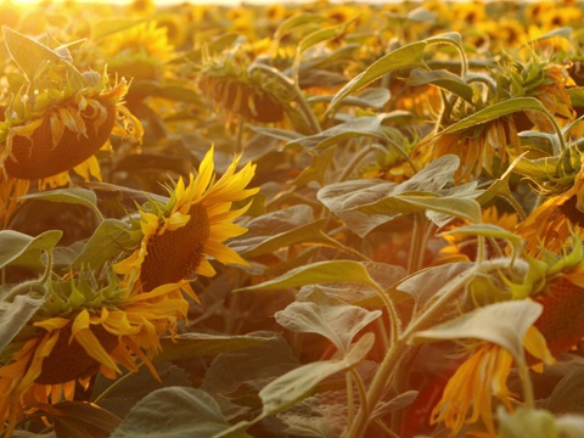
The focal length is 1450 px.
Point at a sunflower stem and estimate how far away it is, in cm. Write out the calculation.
Position in the image: (295, 93)
Endpoints: (259, 63), (320, 132)
Apparent size = sqrt((320 - 259)^2 + (132 - 63)^2) = 92 px
Actual size: about 15.9 cm
Depth = focal length * actual size / apparent size = 1450 * 15.9 / 92 = 250.6 cm
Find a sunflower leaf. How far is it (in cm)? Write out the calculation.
Position in the image: (319, 276)
Endpoints: (235, 290), (366, 270)
Apparent size = sqrt((366 - 235)^2 + (290 - 270)^2) = 133 px
Actual size: about 13.8 cm
Depth = focal length * actual size / apparent size = 1450 * 13.8 / 133 = 150.5 cm
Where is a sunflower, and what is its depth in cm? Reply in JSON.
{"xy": [52, 139], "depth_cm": 194.8}
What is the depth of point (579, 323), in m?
1.527
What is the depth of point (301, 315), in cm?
167.1
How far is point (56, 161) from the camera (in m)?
2.021
